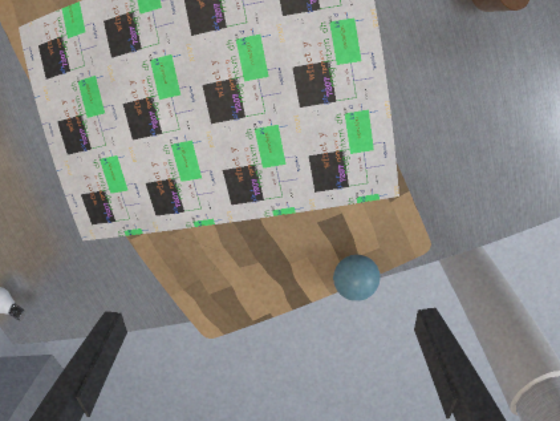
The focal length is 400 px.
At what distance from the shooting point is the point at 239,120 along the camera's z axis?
30.1 cm

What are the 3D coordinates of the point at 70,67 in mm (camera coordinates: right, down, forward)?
(-176, -116, 288)

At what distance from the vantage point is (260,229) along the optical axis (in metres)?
0.341

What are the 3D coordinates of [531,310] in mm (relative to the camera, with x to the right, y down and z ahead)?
(931, 393, 1266)

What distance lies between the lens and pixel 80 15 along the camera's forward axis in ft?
0.884

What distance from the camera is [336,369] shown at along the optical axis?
1.412 meters

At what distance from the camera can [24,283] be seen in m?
0.398

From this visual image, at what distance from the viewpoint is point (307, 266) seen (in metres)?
0.354

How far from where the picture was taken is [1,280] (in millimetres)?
401

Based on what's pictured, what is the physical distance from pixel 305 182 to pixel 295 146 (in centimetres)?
3.1

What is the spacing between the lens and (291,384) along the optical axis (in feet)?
4.794

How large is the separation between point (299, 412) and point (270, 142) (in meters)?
1.530
